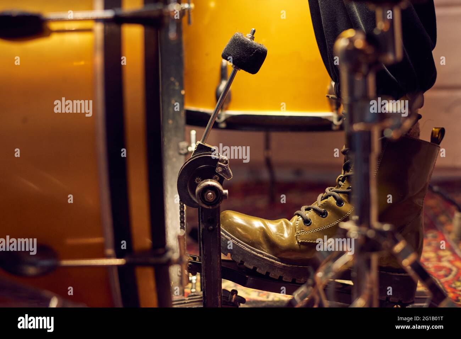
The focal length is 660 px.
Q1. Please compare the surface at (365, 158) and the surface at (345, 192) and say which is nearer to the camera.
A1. the surface at (365, 158)

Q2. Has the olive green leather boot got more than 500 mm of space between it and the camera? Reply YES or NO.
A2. YES

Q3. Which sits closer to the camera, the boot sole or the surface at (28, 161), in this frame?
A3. the surface at (28, 161)

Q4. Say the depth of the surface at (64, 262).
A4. roughly 735 mm

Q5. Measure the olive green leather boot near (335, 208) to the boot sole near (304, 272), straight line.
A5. roughly 99 mm

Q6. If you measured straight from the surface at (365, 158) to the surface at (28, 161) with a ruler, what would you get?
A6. roughly 365 mm

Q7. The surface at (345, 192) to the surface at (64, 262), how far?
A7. roughly 399 mm

